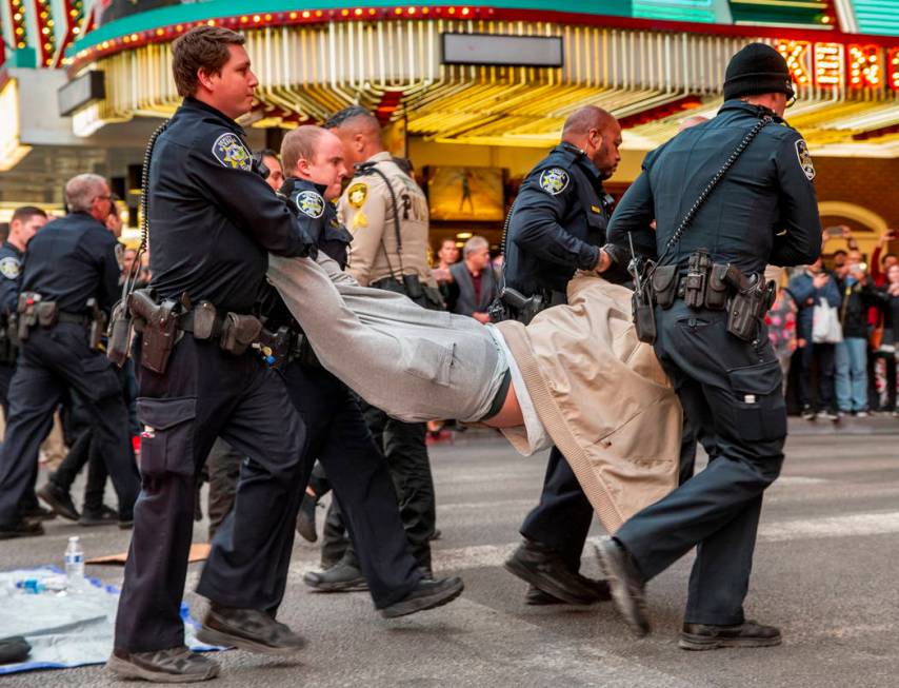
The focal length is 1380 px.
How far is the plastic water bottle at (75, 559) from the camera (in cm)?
625.0
